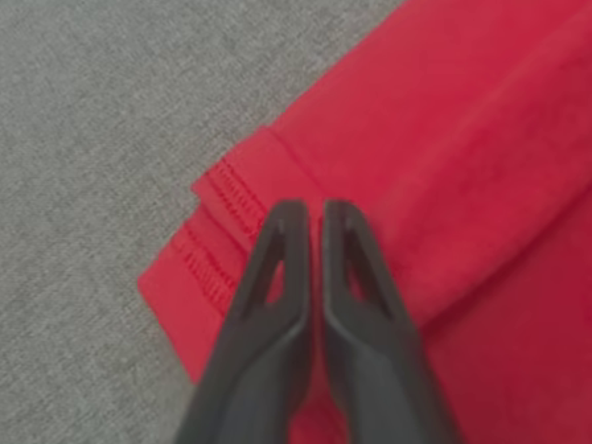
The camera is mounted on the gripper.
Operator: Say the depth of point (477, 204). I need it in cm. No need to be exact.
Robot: about 13 cm
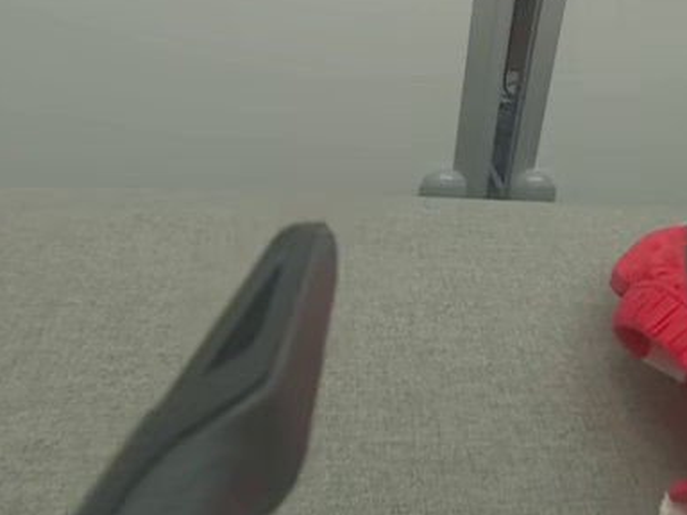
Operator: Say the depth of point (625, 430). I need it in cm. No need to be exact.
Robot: about 28 cm
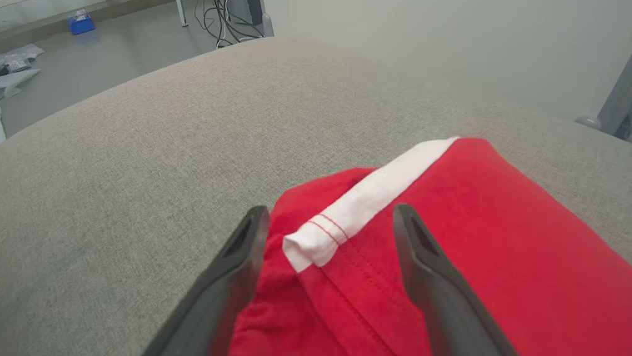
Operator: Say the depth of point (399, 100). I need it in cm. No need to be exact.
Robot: about 30 cm
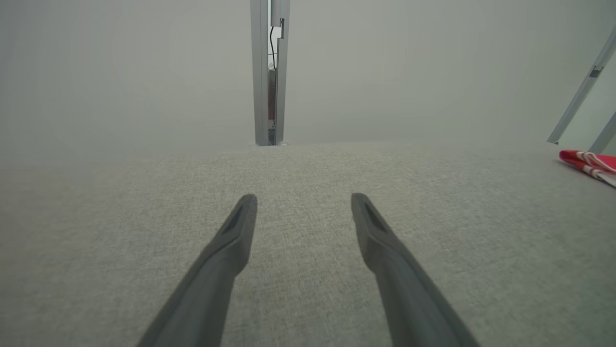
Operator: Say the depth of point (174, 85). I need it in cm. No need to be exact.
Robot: about 45 cm
